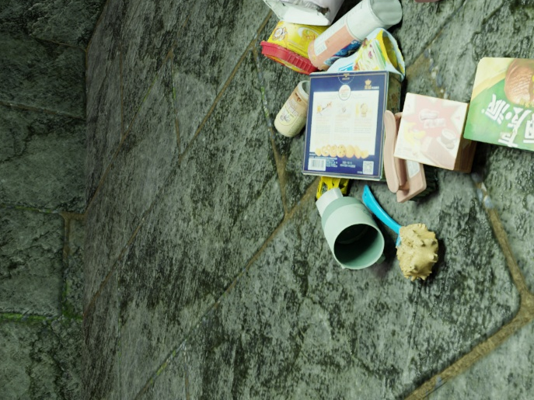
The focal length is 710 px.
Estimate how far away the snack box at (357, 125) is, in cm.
121.8
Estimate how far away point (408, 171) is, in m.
1.069
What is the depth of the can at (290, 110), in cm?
144.5
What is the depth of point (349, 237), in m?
1.104
